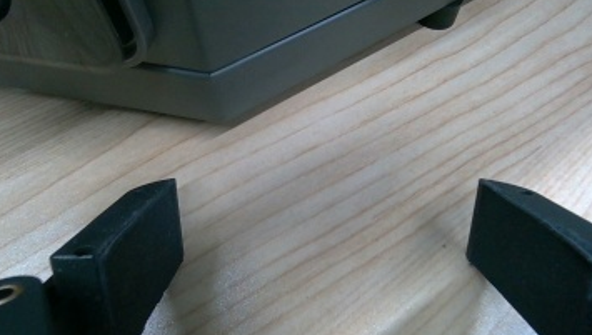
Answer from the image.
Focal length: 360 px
Prompt: How far apart, point to point, are point (277, 299) and point (527, 32)? Report lengths in cm. Answer in a sentence.
Response: The real-world distance between point (277, 299) and point (527, 32) is approximately 19.0 centimeters.

Prompt: which is deeper point (591, 7) or point (417, 314)
Answer in a sentence.
Response: Comparing point (591, 7) with point (417, 314), the object at greater depth is point (591, 7).

Prompt: Pick the nearer of point (399, 287) and point (257, 89). Answer in a sentence.
Response: From the camera's viewpoint, the closer of point (399, 287) and point (257, 89) is point (399, 287).

Prompt: How far is point (527, 32) from where the picture was taken? Report lengths in cm. Answer in a sentence.
Response: The distance from the camera to point (527, 32) is 19.6 centimeters.

Prompt: What's the depth of point (255, 265) in this frame? Report lengths in cm. Answer in a sentence.
Response: The estimated depth of point (255, 265) from the camera is 12.4 centimeters.

Prompt: How far from the camera would you say point (277, 299) is? Report lengths in cm. Answer in a sentence.
Response: The distance from the camera to point (277, 299) is 11.8 centimeters.

